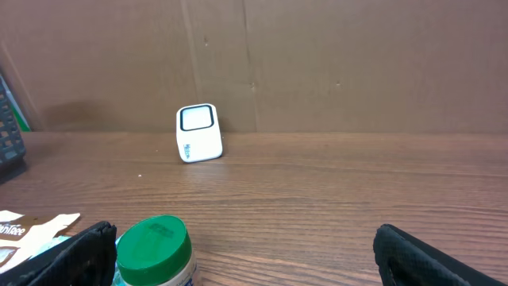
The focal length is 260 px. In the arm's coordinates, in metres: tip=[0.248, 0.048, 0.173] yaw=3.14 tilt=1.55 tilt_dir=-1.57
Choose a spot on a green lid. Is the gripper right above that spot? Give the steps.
Green lid: at (154, 249)
Spot straight below the gripper: below the image
Error right in the image ≈ -0.098 m
Error up in the image ≈ 0.094 m
Image right, in the arm's axes = (cos(yaw), sin(yaw)) = (cos(3.14), sin(3.14)) = (-1.000, 0.002)
Image up, in the arm's axes = (-sin(yaw), cos(yaw)) = (-0.002, -1.000)
Move = error right × image right + error up × image up = -0.098 × (-1.000, 0.002) + 0.094 × (-0.002, -1.000) = (0.098, -0.094) m
Goal = tip + move = (0.248, 0.048) + (0.098, -0.094) = (0.346, -0.046) m
Distance to move = √(0.098² + (-0.094)²) = 0.136 m
Lined up (within 0.02 m)? 0.136 ≥ 0.02, so no
